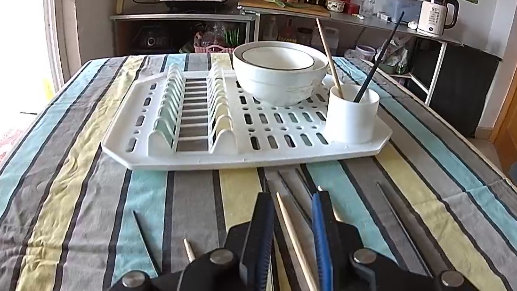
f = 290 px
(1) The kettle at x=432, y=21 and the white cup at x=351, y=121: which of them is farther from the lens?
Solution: It would be the kettle.
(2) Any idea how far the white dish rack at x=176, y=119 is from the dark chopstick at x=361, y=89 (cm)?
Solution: Close to 26.7 cm.
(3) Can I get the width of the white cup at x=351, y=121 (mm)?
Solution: roughly 66 mm
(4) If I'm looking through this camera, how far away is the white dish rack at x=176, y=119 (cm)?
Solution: Roughly 39.0 cm from the viewpoint.
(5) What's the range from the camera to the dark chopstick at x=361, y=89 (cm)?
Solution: Looks like 40.0 cm.
